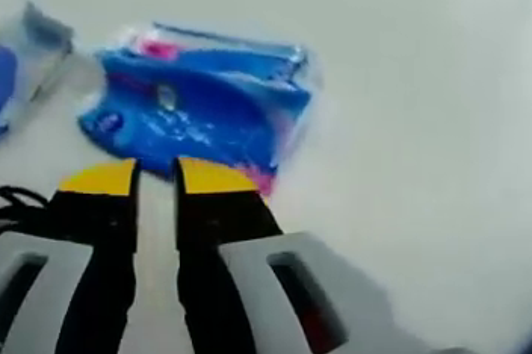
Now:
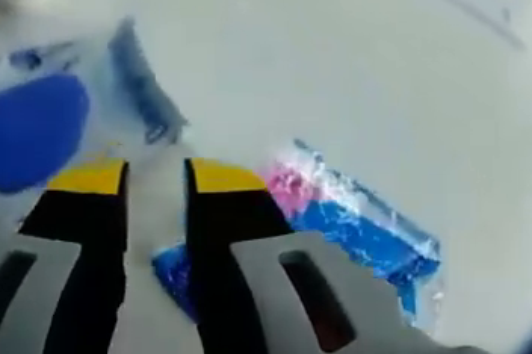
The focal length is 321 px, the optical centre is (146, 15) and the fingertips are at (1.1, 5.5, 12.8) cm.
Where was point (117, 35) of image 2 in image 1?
[24, 13]
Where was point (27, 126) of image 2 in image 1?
out of view
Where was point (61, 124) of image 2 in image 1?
[1, 78]
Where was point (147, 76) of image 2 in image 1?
[50, 25]
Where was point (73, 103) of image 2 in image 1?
[6, 62]
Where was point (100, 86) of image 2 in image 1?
[21, 46]
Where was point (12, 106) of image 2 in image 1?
out of view
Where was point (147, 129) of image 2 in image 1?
[56, 54]
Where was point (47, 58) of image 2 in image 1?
out of view
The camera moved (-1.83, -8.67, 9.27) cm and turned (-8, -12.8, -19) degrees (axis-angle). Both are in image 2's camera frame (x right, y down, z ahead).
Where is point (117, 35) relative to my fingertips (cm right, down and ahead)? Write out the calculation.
Same point in image 1: (24, 13)
Lens distortion: small
Corrected for the turn = (24, 13) rotated by (8, 12.8, 19) degrees = (112, -57)
Shift in y = -57 - 35 = -92 px
Pixels from centre = -57 - 15 = -72 px
Depth = (focal length * move down - pixels from centre * move ahead) / shift = (321 * (-8.67) - (-72) * 9.27) / (-92) = (-2783.07 - (-667.44)) / (-92) = -2115.63 / (-92) = 23.0 cm
Right of the camera = (x - centre x) * depth / focal length = (117 - 146) * 23.0 / 321 = -2.1 cm
Down from the camera = (y - centre y) * depth / focal length = (35 - 15) * 23.0 / 321 = 1.4 cm
Offset = (right, down, depth) - fingertips = (-2.1, 1.4, 23.0) - (1.1, 5.5, 12.8) = (-3.2, -4.1, 10.2) cm
If I closed now, would that point be between the fingertips? no
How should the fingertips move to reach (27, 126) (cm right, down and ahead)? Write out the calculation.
Same point in image 1: out of view, so can't triangulate
Depth by eye ≈ 18.7 cm
Right of the camera ≈ -7.6 cm
Down from the camera ≈ 7.1 cm
Offset = (right, down, depth) - fingertips = (-7.6, 7.1, 18.7) - (1.1, 5.5, 12.8) = (-8.7, 1.6, 5.9) cm
If I closed now, would that point be between the fingertips? no
